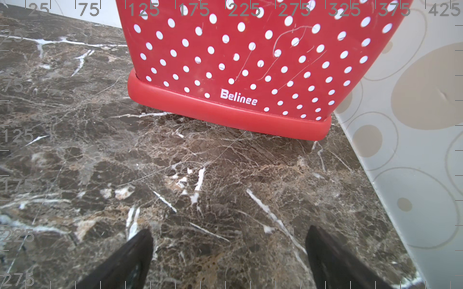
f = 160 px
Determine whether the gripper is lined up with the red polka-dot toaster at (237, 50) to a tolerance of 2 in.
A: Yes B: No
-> B
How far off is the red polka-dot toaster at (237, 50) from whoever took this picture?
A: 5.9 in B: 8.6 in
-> A
